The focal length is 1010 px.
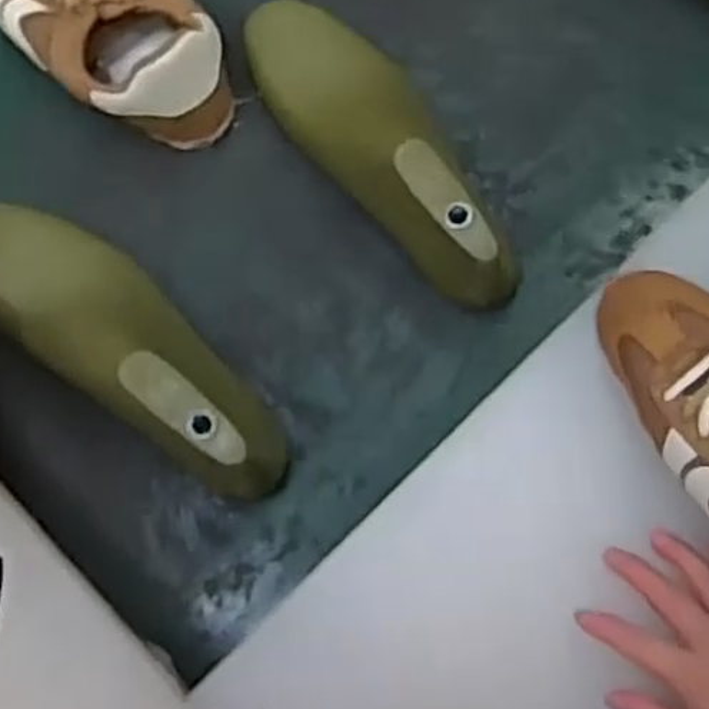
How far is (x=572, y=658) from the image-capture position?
55.6 centimetres

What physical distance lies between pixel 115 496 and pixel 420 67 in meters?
0.352

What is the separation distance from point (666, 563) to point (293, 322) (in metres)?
0.287

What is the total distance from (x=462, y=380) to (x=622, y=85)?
240 millimetres

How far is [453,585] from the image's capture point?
0.571 m

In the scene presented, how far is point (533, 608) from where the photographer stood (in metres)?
0.567

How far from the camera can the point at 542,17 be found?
69.2 cm

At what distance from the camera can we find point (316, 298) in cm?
68.4

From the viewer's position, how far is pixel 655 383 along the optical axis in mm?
546

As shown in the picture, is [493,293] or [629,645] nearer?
[629,645]

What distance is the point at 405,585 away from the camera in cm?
57.4

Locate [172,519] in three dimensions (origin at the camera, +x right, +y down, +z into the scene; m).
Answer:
(-0.110, 0.101, 0.641)

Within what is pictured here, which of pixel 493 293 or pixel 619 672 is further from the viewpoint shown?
pixel 493 293

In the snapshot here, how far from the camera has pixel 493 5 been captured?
2.295 ft

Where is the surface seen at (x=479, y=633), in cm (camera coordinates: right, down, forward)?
(7.0, 15.4, 55.9)

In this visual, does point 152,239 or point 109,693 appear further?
point 152,239

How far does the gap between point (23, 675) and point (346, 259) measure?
0.313 m

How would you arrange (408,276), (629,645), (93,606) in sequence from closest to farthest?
1. (629,645)
2. (93,606)
3. (408,276)

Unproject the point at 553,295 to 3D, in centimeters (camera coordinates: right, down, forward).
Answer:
(13.0, -3.9, 64.0)

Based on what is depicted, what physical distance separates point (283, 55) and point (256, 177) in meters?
0.087

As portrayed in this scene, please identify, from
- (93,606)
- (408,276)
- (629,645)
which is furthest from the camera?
(408,276)

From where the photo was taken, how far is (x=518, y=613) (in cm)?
56.4

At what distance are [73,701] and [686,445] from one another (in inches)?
14.41
